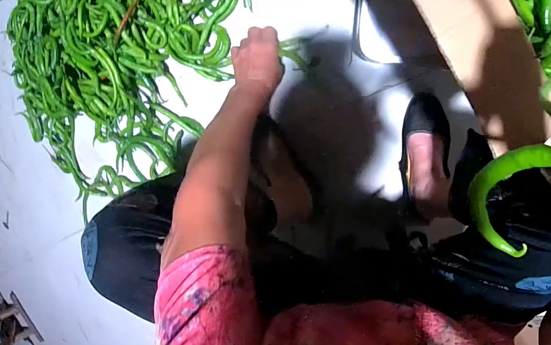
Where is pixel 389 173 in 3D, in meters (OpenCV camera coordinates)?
(0.226, 0.002, 0.665)

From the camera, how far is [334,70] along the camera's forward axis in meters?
0.611

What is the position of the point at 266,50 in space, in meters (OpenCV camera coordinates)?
(-0.019, -0.190, 0.524)

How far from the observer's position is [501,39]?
0.829 feet

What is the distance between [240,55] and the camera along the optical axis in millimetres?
540

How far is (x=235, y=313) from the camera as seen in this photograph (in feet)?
0.853

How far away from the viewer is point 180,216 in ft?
1.069

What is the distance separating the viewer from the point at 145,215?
13.85 inches

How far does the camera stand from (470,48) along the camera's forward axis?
248 mm

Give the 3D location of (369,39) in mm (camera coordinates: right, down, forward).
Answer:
(143, -209, 501)

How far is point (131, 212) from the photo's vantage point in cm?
34.8

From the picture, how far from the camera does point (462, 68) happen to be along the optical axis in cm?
25.3
